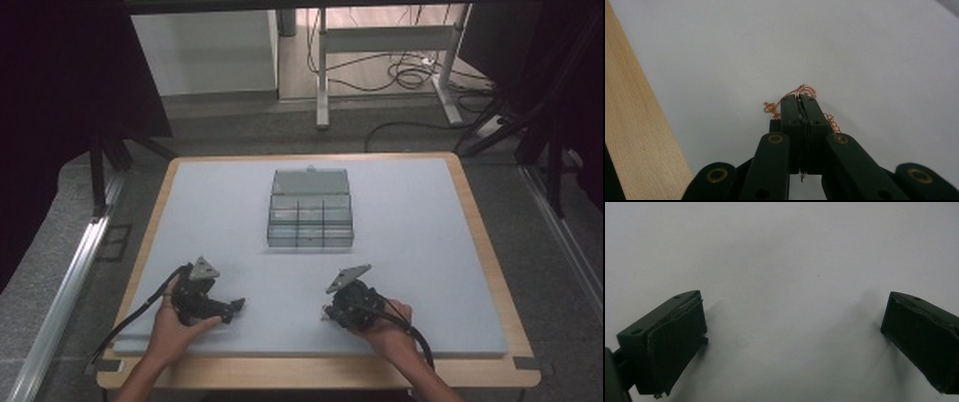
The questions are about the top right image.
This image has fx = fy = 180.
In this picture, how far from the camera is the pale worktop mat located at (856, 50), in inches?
I'd say 5.1 inches.
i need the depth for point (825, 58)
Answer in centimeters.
Around 12.8 centimeters.
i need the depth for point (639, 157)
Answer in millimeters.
About 129 millimeters from the camera.
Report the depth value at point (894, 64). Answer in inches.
Point (894, 64) sits about 4.9 inches away.
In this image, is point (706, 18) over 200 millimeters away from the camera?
nope
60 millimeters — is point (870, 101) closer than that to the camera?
nope
